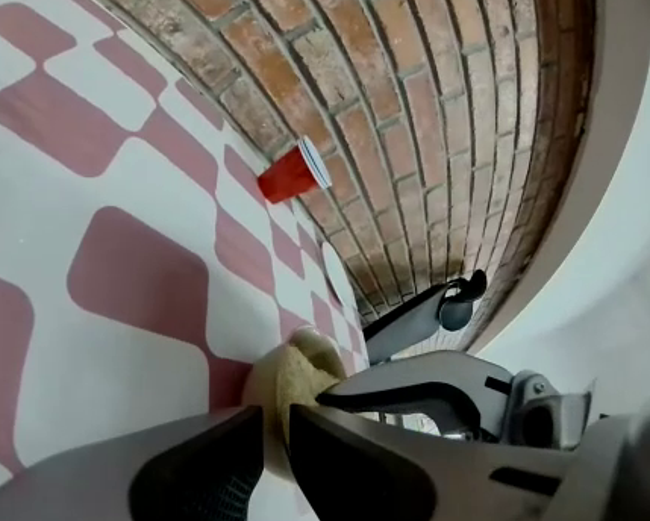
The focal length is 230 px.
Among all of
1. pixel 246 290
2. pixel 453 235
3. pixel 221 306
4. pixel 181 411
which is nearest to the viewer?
pixel 181 411

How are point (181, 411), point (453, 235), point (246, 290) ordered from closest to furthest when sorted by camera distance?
1. point (181, 411)
2. point (246, 290)
3. point (453, 235)

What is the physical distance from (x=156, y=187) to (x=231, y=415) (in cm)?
15.7

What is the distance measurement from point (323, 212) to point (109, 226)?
1.447 ft

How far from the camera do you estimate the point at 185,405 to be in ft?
0.302

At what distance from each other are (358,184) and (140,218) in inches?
16.37

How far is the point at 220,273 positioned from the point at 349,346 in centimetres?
34.0

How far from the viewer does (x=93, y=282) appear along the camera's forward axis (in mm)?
73

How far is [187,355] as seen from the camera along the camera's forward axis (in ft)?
0.354

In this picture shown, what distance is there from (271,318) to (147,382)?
13.7cm

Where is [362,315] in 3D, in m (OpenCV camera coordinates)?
(0.179, 0.251, 1.042)

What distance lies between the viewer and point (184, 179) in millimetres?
168

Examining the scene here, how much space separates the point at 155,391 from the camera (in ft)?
0.264

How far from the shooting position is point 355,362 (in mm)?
441

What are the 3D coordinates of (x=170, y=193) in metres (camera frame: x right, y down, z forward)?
(-0.113, -0.055, 0.147)

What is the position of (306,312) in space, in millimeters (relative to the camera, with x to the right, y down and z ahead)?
(-23, 69, 298)

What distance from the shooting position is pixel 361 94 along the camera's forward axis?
1.078 ft

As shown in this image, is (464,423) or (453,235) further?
(453,235)

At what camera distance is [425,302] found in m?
0.643

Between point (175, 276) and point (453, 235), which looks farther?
point (453, 235)

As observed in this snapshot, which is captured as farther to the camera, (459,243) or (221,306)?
(459,243)

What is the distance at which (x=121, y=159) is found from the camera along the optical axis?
11.2 centimetres

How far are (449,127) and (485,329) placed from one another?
1.780 metres
